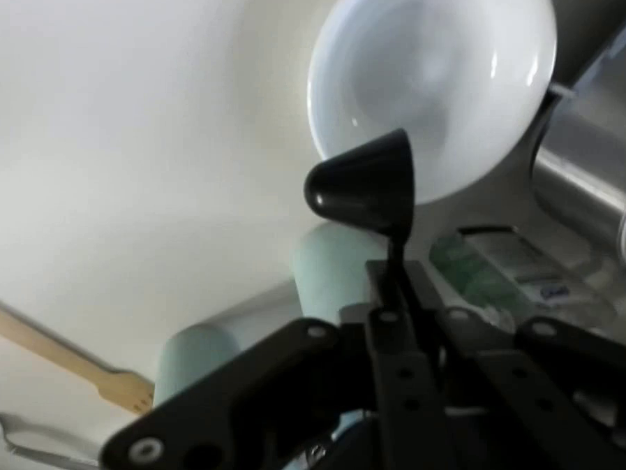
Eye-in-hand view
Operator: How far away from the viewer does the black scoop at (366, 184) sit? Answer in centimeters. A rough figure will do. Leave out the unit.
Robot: 15
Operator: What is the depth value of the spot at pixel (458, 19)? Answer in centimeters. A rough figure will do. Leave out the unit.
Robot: 28
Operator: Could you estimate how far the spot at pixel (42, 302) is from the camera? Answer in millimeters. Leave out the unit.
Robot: 299
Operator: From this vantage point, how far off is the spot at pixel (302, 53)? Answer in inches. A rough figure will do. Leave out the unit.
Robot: 11
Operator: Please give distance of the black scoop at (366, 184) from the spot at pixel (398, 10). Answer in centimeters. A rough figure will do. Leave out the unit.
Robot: 15
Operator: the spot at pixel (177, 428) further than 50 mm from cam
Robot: Yep
